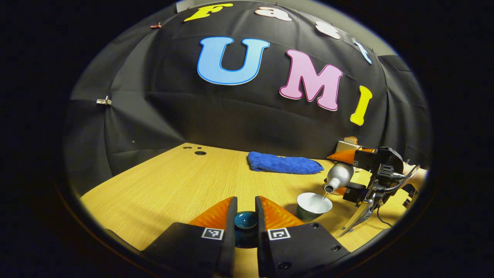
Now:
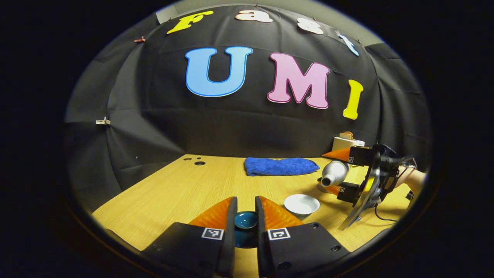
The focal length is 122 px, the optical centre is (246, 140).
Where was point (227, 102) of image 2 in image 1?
[238, 92]
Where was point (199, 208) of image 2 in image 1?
[199, 202]
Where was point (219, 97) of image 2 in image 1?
[229, 85]
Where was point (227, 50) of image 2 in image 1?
[244, 41]
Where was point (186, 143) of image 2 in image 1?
[187, 131]
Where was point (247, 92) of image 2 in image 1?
[259, 84]
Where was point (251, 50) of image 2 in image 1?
[268, 44]
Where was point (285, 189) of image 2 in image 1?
[291, 187]
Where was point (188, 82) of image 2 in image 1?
[199, 68]
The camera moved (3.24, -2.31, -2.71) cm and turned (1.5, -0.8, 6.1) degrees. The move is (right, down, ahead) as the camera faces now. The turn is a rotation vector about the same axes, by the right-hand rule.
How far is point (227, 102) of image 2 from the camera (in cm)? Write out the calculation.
Match in image 1: (238, 92)
Lens distortion: too large to triangulate
Depth by eye ~ 54.2 cm
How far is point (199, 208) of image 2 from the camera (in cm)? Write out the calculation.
Match in image 1: (199, 202)
Lens distortion: too large to triangulate
Depth by eye ~ 22.4 cm
